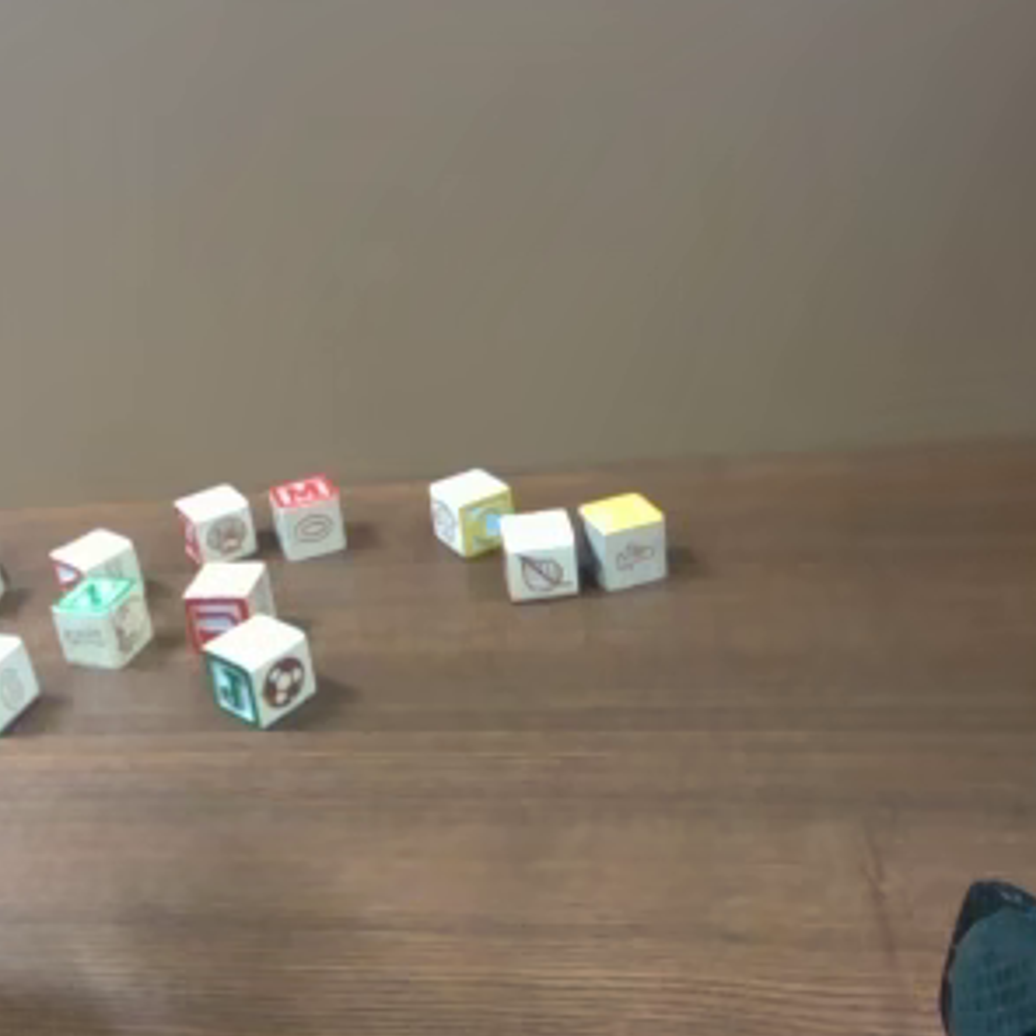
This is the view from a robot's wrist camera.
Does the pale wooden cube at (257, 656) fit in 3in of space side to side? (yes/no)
Yes.
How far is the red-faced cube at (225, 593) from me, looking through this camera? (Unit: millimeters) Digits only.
489
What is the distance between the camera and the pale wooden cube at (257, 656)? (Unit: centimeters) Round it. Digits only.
44
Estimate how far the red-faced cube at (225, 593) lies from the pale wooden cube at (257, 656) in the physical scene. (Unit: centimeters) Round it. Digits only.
5
